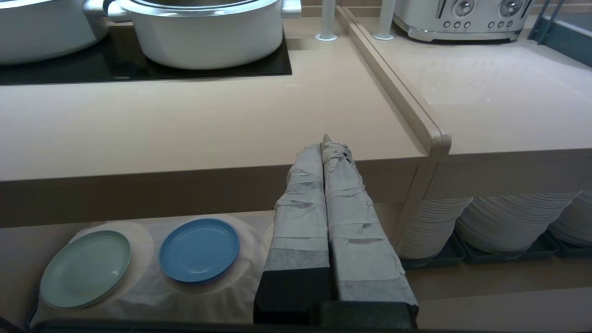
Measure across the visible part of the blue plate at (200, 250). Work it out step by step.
Actual span ≈ 19.2 cm
Opposite edges: (160, 250), (238, 250)
Span in pixels = 238 − 160 = 78 px
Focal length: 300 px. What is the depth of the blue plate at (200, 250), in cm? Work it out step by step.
Distance from the camera = focal length × actual span ÷ span in pixels = 300 × 19.2 ÷ 78 = 73.8 cm
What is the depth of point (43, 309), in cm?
65.7
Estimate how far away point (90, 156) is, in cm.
38.9
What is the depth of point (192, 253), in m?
0.735
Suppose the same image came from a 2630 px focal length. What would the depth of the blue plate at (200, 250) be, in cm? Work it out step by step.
Distance from the camera = focal length × actual span ÷ span in pixels = 2630 × 19.2 ÷ 78 = 647.4 cm
